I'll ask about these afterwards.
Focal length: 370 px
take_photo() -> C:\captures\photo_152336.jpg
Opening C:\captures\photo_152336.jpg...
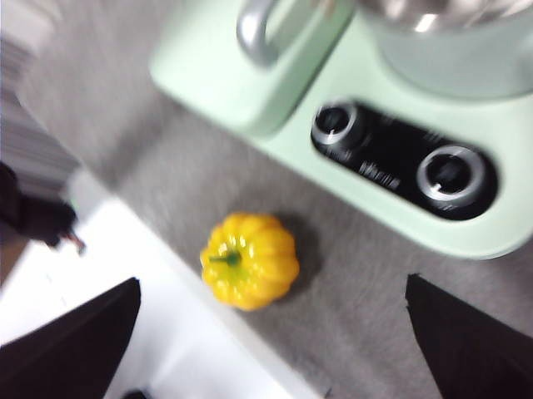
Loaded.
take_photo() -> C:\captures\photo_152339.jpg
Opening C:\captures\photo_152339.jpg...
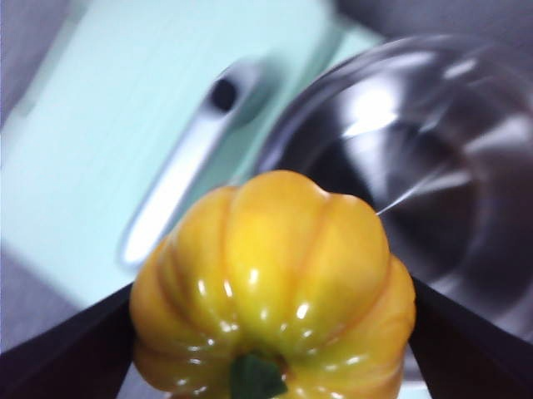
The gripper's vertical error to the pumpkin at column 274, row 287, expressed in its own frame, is 25 mm up.
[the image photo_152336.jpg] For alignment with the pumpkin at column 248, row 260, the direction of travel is left.
